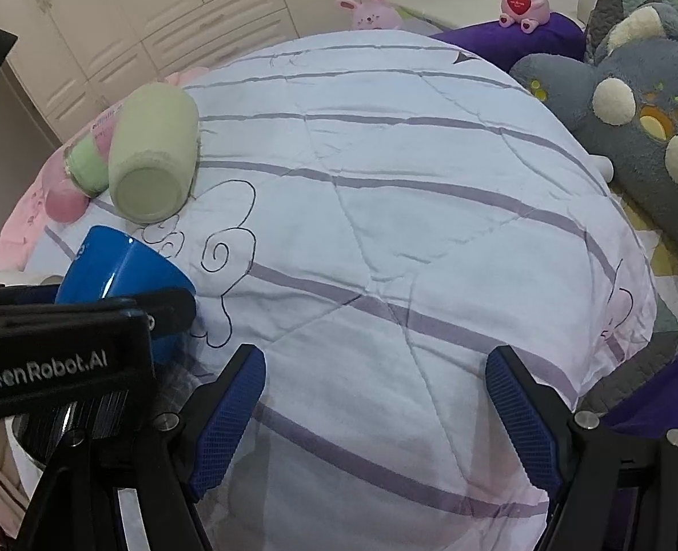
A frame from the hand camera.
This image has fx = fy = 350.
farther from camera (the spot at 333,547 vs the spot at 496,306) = spot at 496,306
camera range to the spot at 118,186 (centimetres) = 19.8
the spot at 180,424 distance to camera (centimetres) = 7.6
